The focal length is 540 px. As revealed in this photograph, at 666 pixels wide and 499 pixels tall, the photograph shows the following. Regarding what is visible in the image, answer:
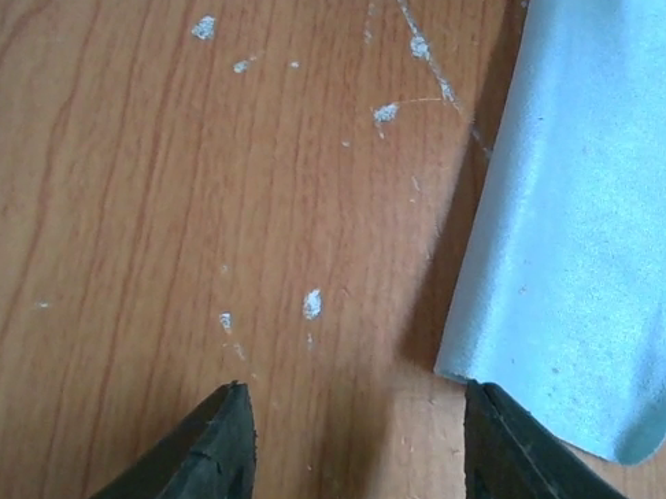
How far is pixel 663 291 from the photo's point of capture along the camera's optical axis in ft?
0.43

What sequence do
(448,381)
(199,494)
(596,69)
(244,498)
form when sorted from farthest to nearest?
(596,69), (448,381), (244,498), (199,494)

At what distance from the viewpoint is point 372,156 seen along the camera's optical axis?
0.407ft

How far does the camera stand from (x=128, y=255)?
0.11 m

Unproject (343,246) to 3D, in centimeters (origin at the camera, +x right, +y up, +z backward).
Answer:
(0.2, 0.1, -11.9)

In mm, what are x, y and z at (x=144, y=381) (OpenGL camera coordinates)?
(-37, -26, -107)

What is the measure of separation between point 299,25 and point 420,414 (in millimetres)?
94

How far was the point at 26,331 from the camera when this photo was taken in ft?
0.34

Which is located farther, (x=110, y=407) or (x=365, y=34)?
(x=365, y=34)

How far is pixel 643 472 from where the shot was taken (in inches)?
4.85

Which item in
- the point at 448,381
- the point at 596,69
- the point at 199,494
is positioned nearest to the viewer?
the point at 199,494

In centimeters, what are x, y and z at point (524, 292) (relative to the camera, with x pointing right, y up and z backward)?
(4.3, -1.0, -11.9)

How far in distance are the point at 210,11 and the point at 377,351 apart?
0.09 m

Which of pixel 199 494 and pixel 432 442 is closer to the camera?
pixel 199 494

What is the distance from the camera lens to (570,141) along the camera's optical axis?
13.2cm

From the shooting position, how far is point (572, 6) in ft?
0.45

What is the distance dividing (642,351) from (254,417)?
0.305ft

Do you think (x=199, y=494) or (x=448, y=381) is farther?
(x=448, y=381)

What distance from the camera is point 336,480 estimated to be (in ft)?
0.36

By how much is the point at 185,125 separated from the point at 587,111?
101 mm

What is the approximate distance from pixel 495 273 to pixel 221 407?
0.209ft

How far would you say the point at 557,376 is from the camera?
0.12 meters

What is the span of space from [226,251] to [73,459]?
0.157ft
